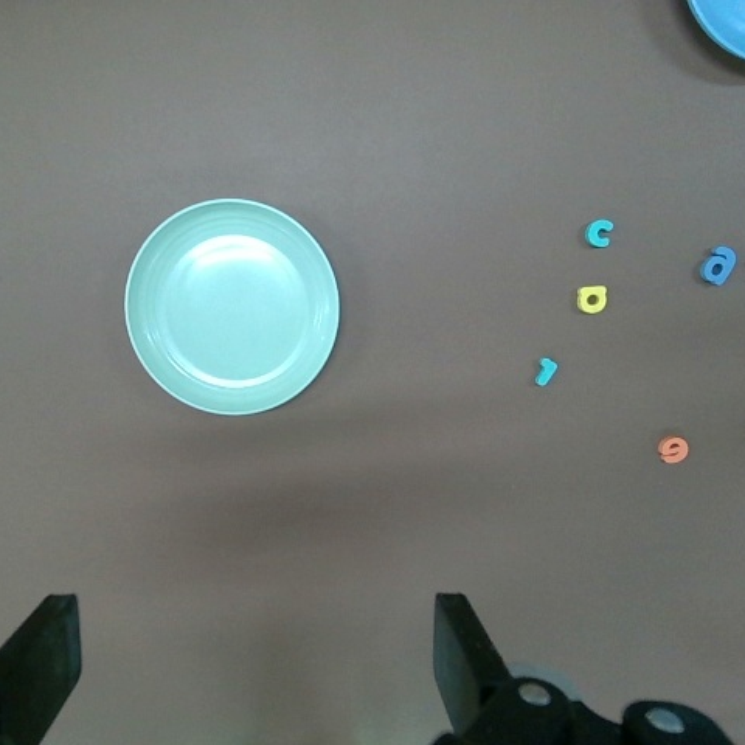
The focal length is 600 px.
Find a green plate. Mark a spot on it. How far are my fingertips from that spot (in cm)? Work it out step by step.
Where the fingertips would meet: at (258, 606), depth ≈ 16.4 cm
Green plate: at (232, 303), depth ≈ 56.8 cm
Ahead = object depth − fingertip depth = 56.8 − 16.4 = 40.4 cm
Right of the fingertips ≈ -5.0 cm
Down from the fingertips ≈ -13.4 cm
Total distance = √(ahead² + right² + down²) = √(40.4² + (-5.0)² + (-13.4)²) = 42.9 cm
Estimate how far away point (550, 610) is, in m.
0.62
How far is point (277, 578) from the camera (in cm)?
61.8
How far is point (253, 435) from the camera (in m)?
0.59
